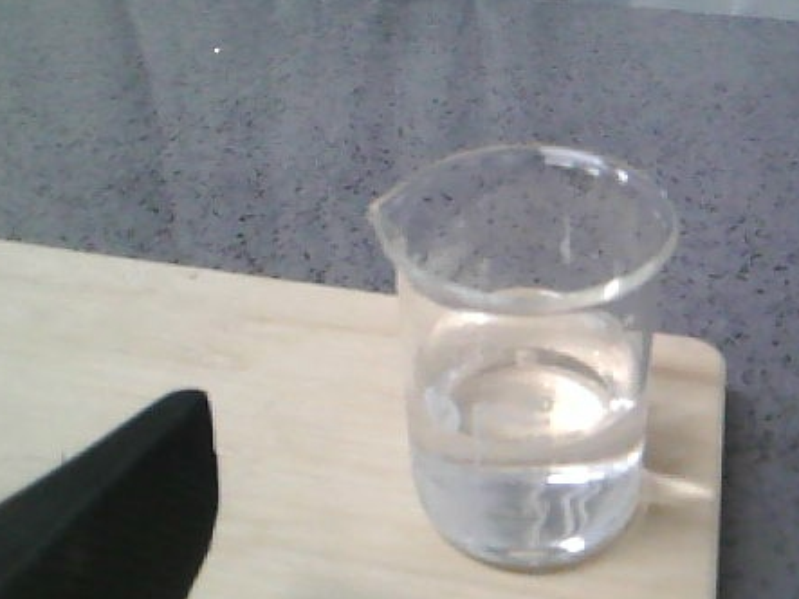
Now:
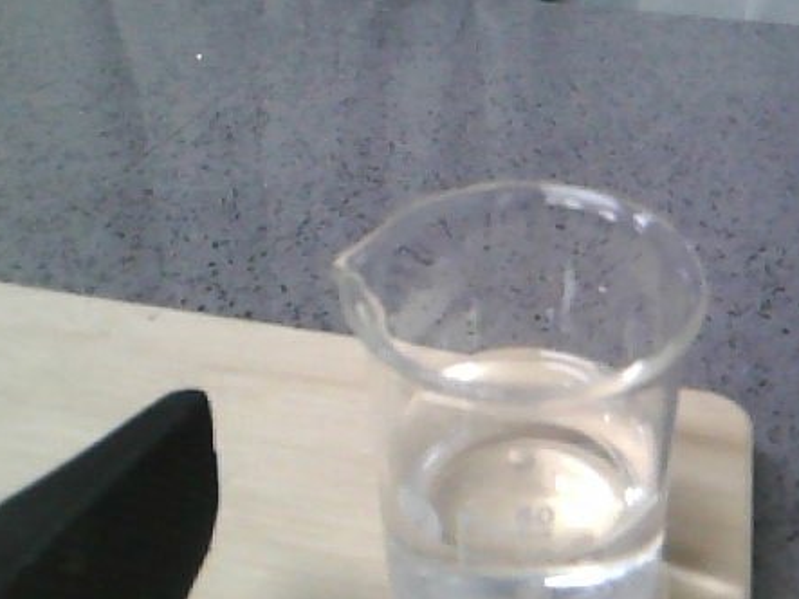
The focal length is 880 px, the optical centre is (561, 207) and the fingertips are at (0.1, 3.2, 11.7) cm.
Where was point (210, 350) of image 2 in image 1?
[247, 304]
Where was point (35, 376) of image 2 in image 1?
[95, 325]
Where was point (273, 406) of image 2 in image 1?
[305, 349]
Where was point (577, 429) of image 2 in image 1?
[571, 355]
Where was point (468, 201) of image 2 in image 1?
[477, 160]
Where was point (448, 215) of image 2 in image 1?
[461, 171]
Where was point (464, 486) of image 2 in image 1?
[478, 400]
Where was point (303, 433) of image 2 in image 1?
[334, 371]
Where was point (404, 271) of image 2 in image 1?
[426, 218]
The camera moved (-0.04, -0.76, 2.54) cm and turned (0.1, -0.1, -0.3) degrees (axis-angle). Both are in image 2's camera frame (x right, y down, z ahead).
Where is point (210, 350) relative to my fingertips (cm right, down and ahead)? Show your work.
Same point in image 1: (247, 304)
Lens distortion: small
Without the rotation = (247, 304) rotated by (-0.1, 0.1, 0.3) degrees = (248, 304)
Shift in y = 304 - 350 = -46 px
Pixels from centre = 304 - 207 = 97 px
Depth = (focal length × move down - pixels from centre × move ahead) / shift = (880 × (-0.76) - 97 × 2.54) / (-46) = (-668.8 - 246.38) / (-46) = -915.18 / (-46) = 19.9 cm
Right of the camera = (x - centre x) × depth / focal length = (210 - 561) × 19.9 / 880 = -7.9 cm
Down from the camera = (y - centre y) × depth / focal length = (350 - 207) × 19.9 / 880 = 3.2 cm
From the fingertips = (right, down, depth) - fingertips = (-7.9, 3.2, 19.9) - (0.1, 3.2, 11.7) = (-8.0, 0.0, 8.2) cm
Between the fingers? no
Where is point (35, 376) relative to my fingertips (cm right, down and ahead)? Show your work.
Same point in image 1: (95, 325)
Lens distortion: small
Without the rotation = (95, 325) rotated by (-0.1, 0.1, 0.3) degrees = (96, 324)
Shift in x = 96 - 35 = 61 px
Pixels from centre = 96 - 561 = -465 px
Depth = (focal length × move right - pixels from centre × move ahead) / shift = (880 × (-0.04) - (-465) × 2.54) / 61 = (-35.2 - (-1181.1)) / 61 = 1145.9 / 61 = 18.8 cm
Right of the camera = (x - centre x) × depth / focal length = (35 - 561) × 18.8 / 880 = -11.2 cm
Down from the camera = (y - centre y) × depth / focal length = (376 - 207) × 18.8 / 880 = 3.6 cm
From the fingertips = (right, down, depth) - fingertips = (-11.2, 3.6, 18.8) - (0.1, 3.2, 11.7) = (-11.3, 0.4, 7.1) cm
Between the fingers? no
